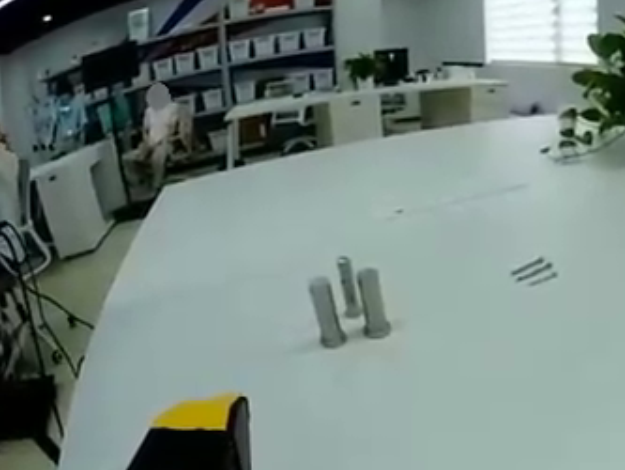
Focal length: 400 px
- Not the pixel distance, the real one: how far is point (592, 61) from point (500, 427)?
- 3338 millimeters.
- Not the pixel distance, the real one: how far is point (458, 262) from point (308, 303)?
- 183 millimeters.
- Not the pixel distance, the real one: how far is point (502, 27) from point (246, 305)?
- 4243 millimeters.
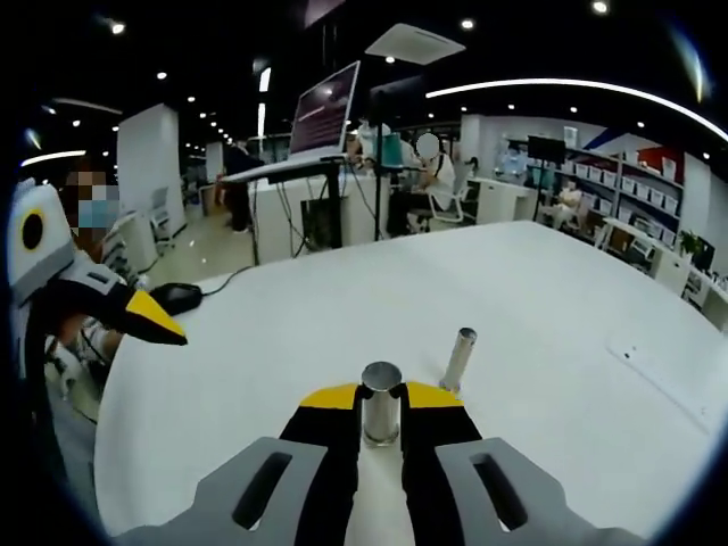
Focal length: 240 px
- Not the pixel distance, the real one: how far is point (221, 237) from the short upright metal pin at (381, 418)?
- 3642 millimeters.
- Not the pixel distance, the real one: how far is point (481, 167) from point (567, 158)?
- 2112 millimeters.
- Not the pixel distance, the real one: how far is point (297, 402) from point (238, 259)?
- 2456 millimeters.
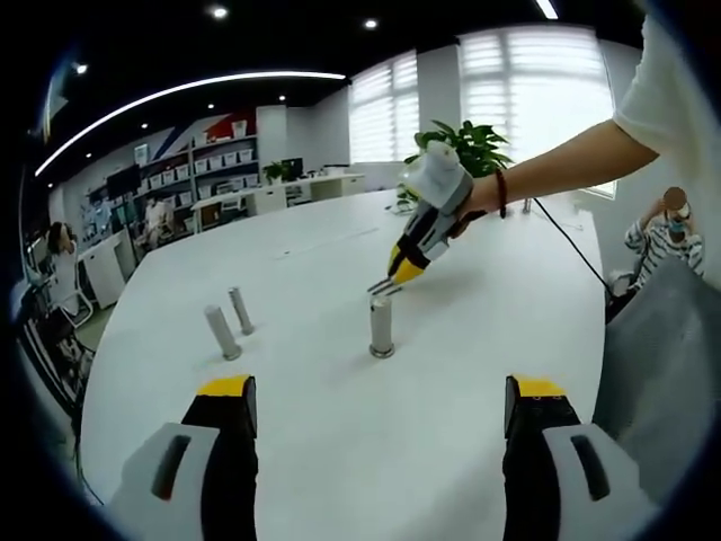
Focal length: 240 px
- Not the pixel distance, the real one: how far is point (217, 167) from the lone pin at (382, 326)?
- 5261 millimeters.
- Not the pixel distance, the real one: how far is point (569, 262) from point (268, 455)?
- 640 millimeters.
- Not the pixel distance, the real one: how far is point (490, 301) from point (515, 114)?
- 2547 millimeters.
